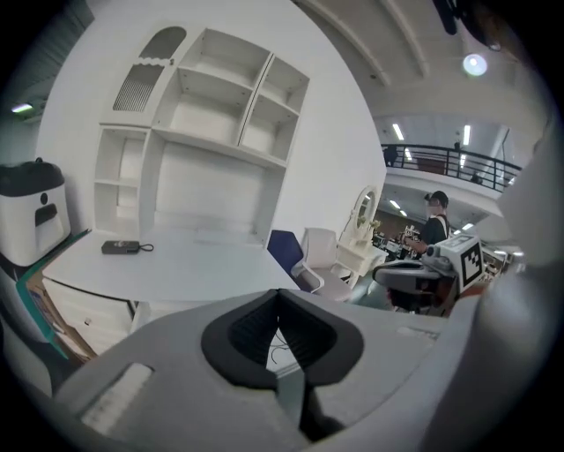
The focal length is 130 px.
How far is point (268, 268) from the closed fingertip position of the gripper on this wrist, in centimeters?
54.2

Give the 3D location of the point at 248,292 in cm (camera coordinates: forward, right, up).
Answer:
(43.5, -11.1, -24.0)

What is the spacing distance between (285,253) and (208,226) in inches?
25.60

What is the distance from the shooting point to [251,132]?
2.515 feet

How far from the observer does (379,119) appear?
3.447 m

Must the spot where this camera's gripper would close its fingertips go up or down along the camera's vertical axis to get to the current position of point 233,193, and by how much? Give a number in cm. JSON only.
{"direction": "up", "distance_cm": 26.2}

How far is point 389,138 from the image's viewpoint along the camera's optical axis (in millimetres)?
3701

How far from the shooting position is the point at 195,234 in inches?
28.29

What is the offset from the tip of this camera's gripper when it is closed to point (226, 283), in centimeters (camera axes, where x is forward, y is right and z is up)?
(33.5, -20.0, -16.2)

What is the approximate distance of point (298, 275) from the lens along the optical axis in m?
1.296

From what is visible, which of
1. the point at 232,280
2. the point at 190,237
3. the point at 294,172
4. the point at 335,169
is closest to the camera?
the point at 232,280

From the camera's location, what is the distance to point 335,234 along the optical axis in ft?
4.914

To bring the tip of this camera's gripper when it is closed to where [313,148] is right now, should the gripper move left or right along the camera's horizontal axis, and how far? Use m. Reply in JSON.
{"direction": "right", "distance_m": 0.278}

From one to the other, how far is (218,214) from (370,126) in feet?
6.836

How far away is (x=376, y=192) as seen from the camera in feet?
5.742

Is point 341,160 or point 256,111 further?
point 341,160

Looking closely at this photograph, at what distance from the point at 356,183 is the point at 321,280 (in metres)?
1.230

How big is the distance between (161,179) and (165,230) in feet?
1.001

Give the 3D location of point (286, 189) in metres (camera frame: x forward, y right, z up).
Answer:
(1.037, 0.058, 0.282)

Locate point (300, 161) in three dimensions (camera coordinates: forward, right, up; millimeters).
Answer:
(1009, 165, 507)

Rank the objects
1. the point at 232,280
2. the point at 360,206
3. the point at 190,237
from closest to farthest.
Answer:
1. the point at 232,280
2. the point at 190,237
3. the point at 360,206

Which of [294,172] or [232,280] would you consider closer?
[232,280]

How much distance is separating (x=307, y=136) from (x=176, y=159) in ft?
3.138

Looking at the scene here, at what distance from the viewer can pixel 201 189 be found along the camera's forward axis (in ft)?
2.461

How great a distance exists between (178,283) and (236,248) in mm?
384

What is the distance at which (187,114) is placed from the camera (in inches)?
21.53

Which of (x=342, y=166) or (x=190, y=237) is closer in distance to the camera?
(x=190, y=237)
